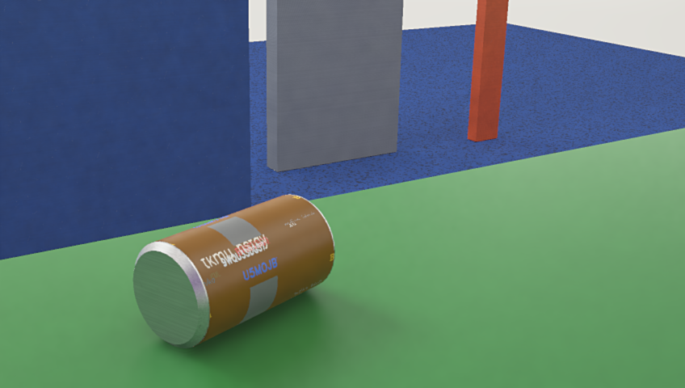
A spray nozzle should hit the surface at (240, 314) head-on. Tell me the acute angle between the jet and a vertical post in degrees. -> 65
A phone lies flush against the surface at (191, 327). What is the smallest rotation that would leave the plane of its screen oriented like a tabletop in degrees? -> 90
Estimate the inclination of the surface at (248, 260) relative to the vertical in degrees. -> 33
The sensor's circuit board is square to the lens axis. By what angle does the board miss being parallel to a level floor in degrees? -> 71
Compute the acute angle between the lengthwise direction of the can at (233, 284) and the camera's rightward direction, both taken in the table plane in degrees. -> 51
